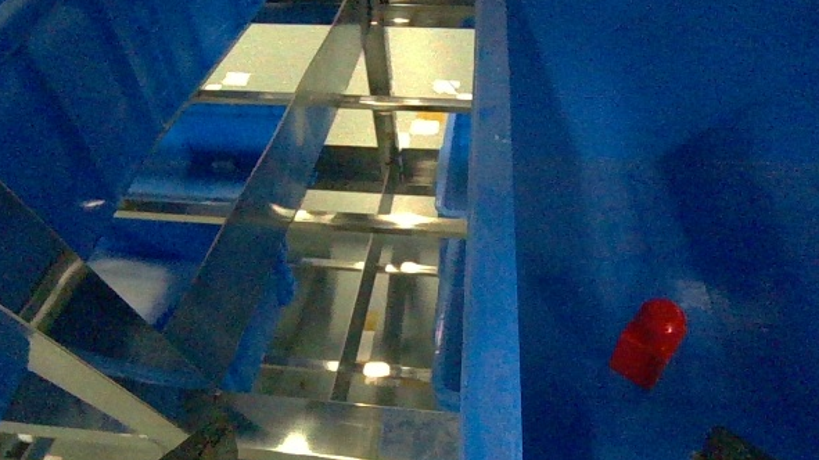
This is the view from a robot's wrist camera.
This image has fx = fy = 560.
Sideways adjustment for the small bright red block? right 126 mm
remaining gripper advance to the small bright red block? 204 mm
